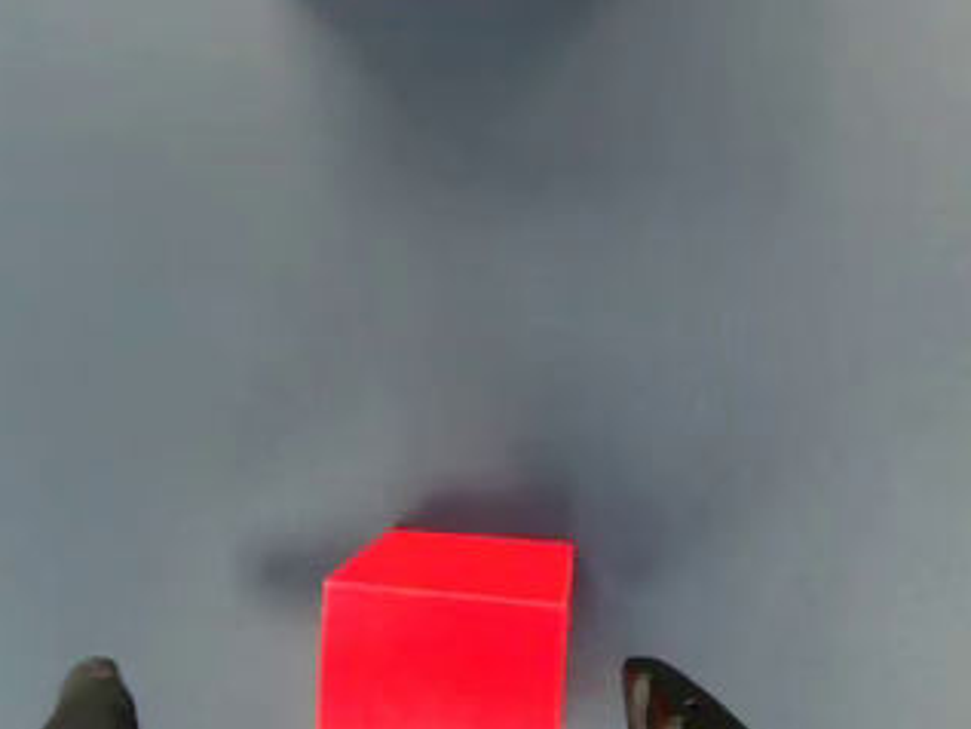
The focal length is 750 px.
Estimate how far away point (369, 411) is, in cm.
15.2
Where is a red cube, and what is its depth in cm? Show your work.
Pixel: (439, 623)
Opposite edges: (324, 676), (562, 694)
Apparent size = sqrt((562 - 324)^2 + (694 - 676)^2) = 239 px
True size: about 3.5 cm
Distance = focal length * true size / apparent size = 750 * 3.5 / 239 = 11.0 cm
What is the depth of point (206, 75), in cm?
14.8
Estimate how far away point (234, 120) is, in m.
0.15
